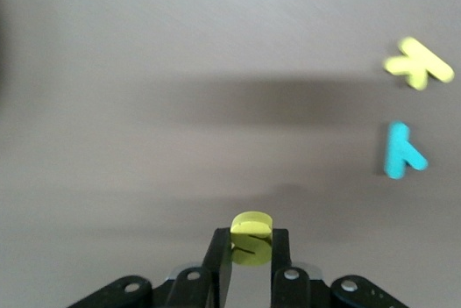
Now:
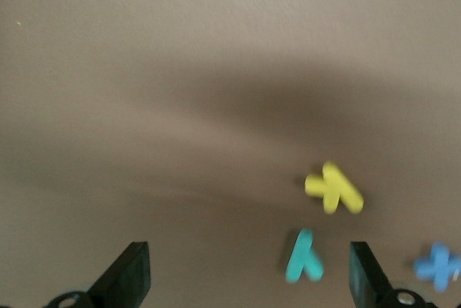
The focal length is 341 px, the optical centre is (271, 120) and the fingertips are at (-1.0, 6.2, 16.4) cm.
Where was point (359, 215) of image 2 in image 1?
[450, 87]
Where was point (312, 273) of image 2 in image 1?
[415, 162]
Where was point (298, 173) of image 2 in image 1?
[373, 57]
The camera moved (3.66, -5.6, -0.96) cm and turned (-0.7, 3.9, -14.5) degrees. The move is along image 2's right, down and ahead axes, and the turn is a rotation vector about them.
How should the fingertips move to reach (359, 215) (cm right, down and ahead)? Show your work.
In image 1: (450, 87)
Lens distortion: small
Corrected for the turn = (450, 87) rotated by (0.7, -3.9, 14.5) degrees = (425, 126)
Parallax in y = 126 − 215 = -89 px
Pixels from centre = 126 − 120 = 6 px
Depth = (focal length × move down − pixels from centre × move ahead) / parallax = (341 × (-5.6) − 6 × (-0.96)) / (-89) = (-1909.6 − (-5.76)) / (-89) = -1903.84 / (-89) = 21.4 cm
Right of the camera = (x − centre x) × depth / focal length = (359 − 271) × 21.4 / 341 = 5.5 cm
Down from the camera = (y − centre y) × depth / focal length = (215 − 120) × 21.4 / 341 = 6.0 cm
From the fingertips = (right, down, depth) − fingertips = (5.5, 6.0, 21.4) − (-1.0, 6.2, 16.4) = (6.5, -0.2, 5.0) cm
Is that point where the fingertips would close? no
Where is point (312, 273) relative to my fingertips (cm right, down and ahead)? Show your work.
In image 1: (415, 162)
Lens distortion: small
Corrected for the turn = (415, 162) rotated by (0.7, -3.9, 14.5) degrees = (374, 188)
Parallax in y = 188 − 273 = -85 px
Pixels from centre = 188 − 120 = 68 px
Depth = (focal length × move down − pixels from centre × move ahead) / parallax = (341 × (-5.6) − 68 × (-0.96)) / (-85) = (-1909.6 − (-65.28)) / (-85) = -1844.32 / (-85) = 21.7 cm
Right of the camera = (x − centre x) × depth / focal length = (312 − 271) × 21.7 / 341 = 2.6 cm
Down from the camera = (y − centre y) × depth / focal length = (273 − 120) × 21.7 / 341 = 9.7 cm
From the fingertips = (right, down, depth) − fingertips = (2.6, 9.7, 21.7) − (-1.0, 6.2, 16.4) = (3.6, 3.5, 5.3) cm
Is that point where the fingertips would close? no
